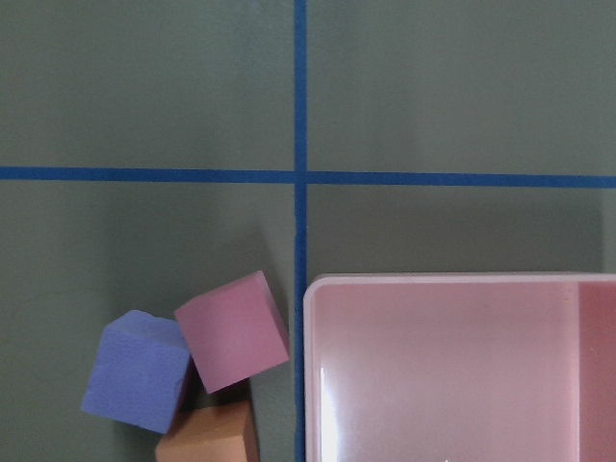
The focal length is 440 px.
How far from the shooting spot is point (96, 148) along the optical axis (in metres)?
0.382

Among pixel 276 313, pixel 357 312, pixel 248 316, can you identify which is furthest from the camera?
pixel 357 312

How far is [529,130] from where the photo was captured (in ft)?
1.236

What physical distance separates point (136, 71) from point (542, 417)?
0.452m

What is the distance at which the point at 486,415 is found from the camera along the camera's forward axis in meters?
0.372

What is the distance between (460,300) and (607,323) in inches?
4.24

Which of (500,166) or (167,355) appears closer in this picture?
(167,355)

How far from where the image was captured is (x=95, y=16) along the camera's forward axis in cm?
38.2

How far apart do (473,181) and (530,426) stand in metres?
0.211

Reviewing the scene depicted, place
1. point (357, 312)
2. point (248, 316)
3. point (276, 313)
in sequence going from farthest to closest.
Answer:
point (357, 312), point (276, 313), point (248, 316)

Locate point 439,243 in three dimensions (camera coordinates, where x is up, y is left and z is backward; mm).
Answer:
(-12, -111, -377)

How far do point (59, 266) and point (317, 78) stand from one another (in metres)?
0.274

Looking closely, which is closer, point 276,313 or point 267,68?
point 276,313

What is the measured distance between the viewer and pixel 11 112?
0.383 metres

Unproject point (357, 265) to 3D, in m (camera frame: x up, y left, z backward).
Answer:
(-0.030, -0.042, -0.378)

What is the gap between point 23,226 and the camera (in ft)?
1.254

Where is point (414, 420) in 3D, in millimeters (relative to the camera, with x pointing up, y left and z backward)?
(-161, -89, -373)

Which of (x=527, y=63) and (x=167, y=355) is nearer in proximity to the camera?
(x=167, y=355)

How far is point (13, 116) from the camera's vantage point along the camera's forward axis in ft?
1.257

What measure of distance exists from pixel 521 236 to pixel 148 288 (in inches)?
12.60

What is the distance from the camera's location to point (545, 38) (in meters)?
0.377

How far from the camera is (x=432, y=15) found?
1.240 ft

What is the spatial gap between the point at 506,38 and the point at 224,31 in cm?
24.1
